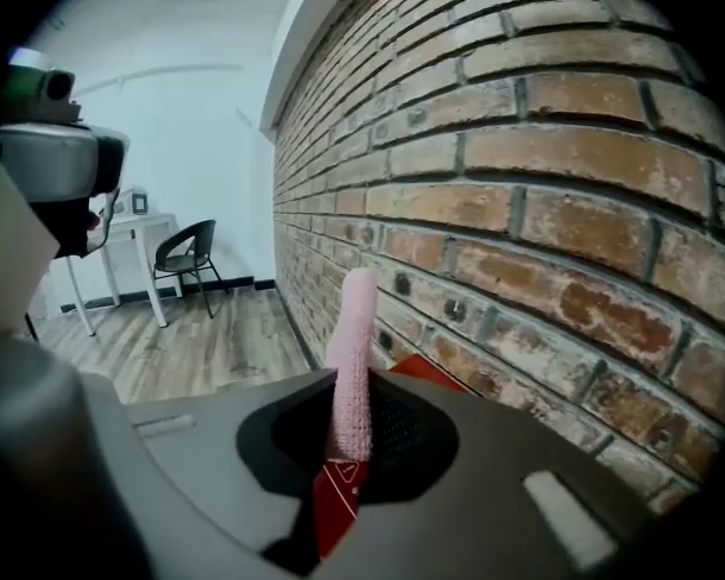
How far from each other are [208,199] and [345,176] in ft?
5.233

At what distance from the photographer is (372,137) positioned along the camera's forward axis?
10.05 inches

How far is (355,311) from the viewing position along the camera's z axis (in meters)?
0.118

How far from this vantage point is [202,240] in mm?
980

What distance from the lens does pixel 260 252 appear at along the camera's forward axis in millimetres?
1471

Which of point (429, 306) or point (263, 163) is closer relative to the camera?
point (429, 306)

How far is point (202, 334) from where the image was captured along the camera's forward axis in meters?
0.900

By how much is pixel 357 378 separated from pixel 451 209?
0.637 feet

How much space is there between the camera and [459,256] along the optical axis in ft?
0.605

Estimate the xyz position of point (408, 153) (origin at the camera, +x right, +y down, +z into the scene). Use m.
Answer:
(0.065, -0.188, 0.208)

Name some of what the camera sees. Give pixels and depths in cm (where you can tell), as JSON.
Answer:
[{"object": "cloth", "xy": [353, 340]}, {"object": "wall", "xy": [546, 162]}, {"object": "box", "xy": [424, 370], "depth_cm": 20.0}]

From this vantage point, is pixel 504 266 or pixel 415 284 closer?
pixel 504 266

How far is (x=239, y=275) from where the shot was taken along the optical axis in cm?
150.3

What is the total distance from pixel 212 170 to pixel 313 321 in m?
1.600

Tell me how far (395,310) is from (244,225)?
164.6 centimetres

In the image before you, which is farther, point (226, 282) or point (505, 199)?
point (226, 282)

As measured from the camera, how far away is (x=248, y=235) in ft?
4.607

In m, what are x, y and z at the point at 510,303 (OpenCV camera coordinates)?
(0.142, 0.014, 0.146)
